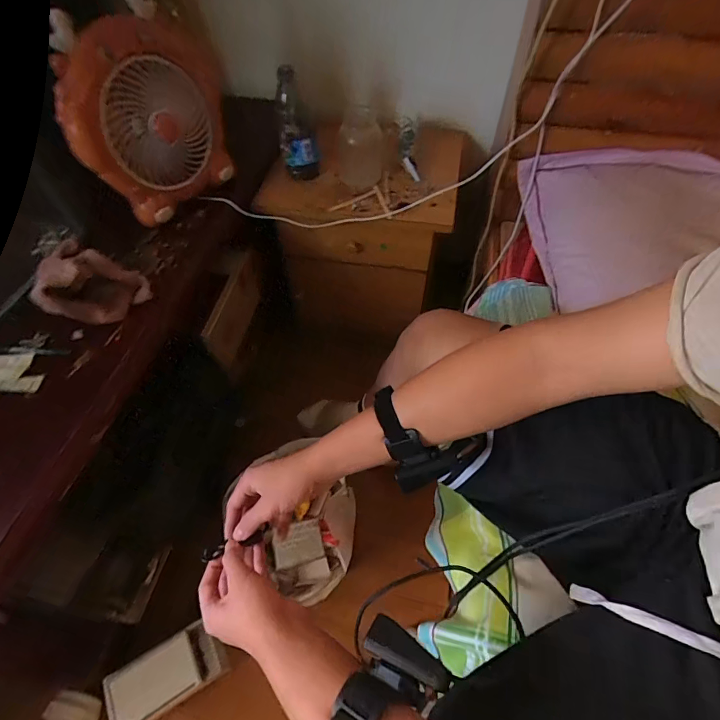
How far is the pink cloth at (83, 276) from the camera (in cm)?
57.6
